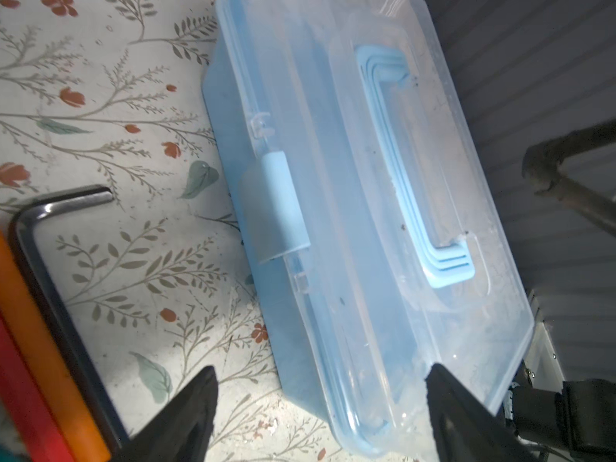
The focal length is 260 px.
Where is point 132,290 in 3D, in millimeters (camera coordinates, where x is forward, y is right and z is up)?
(158, -102, -33)

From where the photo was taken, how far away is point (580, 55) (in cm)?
43.0

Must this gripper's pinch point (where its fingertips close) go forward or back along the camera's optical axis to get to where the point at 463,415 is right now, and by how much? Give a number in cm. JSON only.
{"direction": "back", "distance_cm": 2.5}

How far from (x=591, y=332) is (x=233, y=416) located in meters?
0.73

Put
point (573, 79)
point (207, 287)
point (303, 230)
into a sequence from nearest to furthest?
point (303, 230) < point (207, 287) < point (573, 79)

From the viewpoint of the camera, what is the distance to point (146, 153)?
0.18 metres

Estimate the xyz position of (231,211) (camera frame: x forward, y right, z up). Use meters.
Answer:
(0.203, -0.058, 0.014)

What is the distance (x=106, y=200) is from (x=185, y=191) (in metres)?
0.04

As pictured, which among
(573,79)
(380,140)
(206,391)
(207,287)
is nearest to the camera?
(206,391)

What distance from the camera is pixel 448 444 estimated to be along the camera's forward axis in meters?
0.08

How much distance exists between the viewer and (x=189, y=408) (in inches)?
3.03

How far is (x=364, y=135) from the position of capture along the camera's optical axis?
151 mm

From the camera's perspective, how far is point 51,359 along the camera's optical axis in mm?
128

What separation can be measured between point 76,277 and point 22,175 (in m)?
0.06

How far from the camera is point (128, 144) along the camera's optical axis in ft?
0.57

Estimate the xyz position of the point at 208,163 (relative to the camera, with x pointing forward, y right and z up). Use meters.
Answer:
(0.201, -0.075, 0.048)

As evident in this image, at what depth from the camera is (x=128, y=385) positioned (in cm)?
14.7

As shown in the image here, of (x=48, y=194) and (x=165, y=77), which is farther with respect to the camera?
(x=165, y=77)

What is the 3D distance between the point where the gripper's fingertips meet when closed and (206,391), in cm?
3.8

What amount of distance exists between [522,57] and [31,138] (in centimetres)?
72.0

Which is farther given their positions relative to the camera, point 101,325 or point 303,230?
point 101,325

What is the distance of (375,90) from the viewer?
142 millimetres

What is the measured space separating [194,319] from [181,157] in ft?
0.35

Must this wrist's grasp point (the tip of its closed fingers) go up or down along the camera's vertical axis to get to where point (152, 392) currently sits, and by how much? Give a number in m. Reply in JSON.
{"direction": "down", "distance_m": 0.034}

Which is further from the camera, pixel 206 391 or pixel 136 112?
pixel 136 112

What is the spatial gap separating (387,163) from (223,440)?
0.613 feet

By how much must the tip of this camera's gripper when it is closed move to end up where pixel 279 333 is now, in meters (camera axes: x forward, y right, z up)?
(0.081, -0.023, -0.013)
